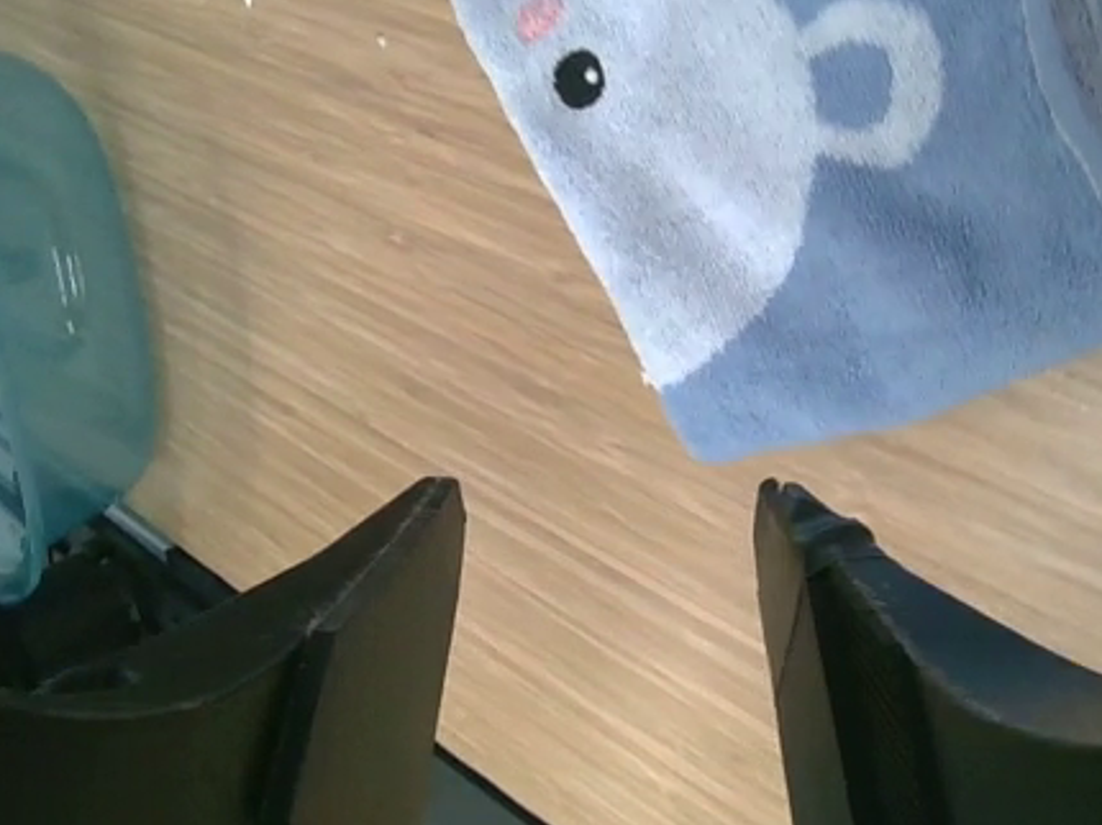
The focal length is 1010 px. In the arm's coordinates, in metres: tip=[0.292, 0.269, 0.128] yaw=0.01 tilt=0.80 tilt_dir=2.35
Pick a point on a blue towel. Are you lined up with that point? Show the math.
Blue towel: pixel (805, 26)
Spot straight below the gripper: (875, 339)
Error right in the image ≈ -0.020 m
Error up in the image ≈ 0.067 m
Image right, in the arm's axes = (cos(yaw), sin(yaw)) = (cos(0.01), sin(0.01)) = (1.000, 0.010)
Image up, in the arm's axes = (-sin(yaw), cos(yaw)) = (-0.010, 1.000)
Move = error right × image right + error up × image up = -0.020 × (1.000, 0.010) + 0.067 × (-0.010, 1.000) = (-0.021, 0.067) m
Target = tip + move = (0.292, 0.269) + (-0.021, 0.067) = (0.271, 0.336) m
Length of the move = √((-0.021)² + 0.067²) = 0.070 m
Lined up (within 0.02 m)? 0.070 ≥ 0.02, so no
